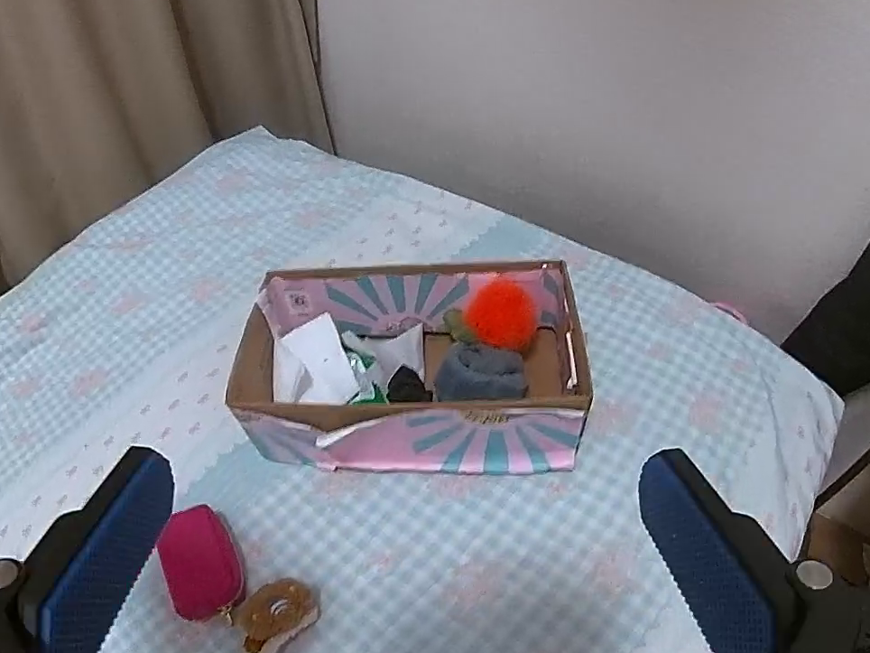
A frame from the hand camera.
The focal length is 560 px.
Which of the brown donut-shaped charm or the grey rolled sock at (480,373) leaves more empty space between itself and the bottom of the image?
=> the grey rolled sock
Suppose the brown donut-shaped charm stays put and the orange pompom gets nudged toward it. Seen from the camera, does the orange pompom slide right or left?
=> left
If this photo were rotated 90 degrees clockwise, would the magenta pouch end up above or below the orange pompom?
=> above
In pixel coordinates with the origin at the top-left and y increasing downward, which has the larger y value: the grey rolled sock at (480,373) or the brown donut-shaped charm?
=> the brown donut-shaped charm
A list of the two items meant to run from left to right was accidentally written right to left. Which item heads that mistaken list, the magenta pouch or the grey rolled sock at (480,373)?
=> the grey rolled sock
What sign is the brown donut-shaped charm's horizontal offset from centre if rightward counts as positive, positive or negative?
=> negative
